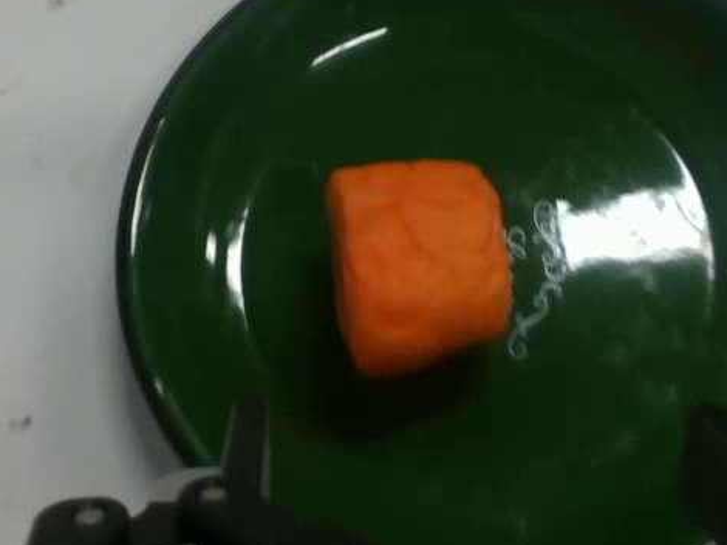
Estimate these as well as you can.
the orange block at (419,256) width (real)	0.05m.
